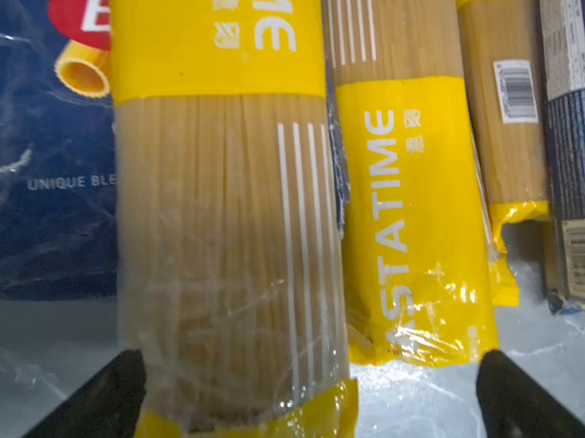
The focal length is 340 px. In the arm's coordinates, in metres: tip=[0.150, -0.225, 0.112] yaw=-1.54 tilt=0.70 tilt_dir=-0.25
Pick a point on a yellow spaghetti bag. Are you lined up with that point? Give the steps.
Yellow spaghetti bag: pixel (421, 313)
Where the gripper would land if it went straight down: (297, 354)
Offset right in the image ≈ 0.070 m
Offset up in the image ≈ 0.002 m
Image right, in the arm's axes = (cos(yaw), sin(yaw)) = (cos(-1.54), sin(-1.54)) = (0.031, -1.000)
Image up, in the arm's axes = (-sin(yaw), cos(yaw)) = (1.000, 0.031)
Move = offset right * image right + offset up * image up = 0.070 * (0.031, -1.000) + 0.002 * (1.000, 0.031) = (0.004, -0.070) m
Goal = tip + move = (0.150, -0.225) + (0.004, -0.070) = (0.154, -0.295) m
Distance to move = sqrt(0.004^2 + (-0.070)^2) = 0.070 m
Lined up (within 0.02 m)? 0.070 >= 0.02, so no
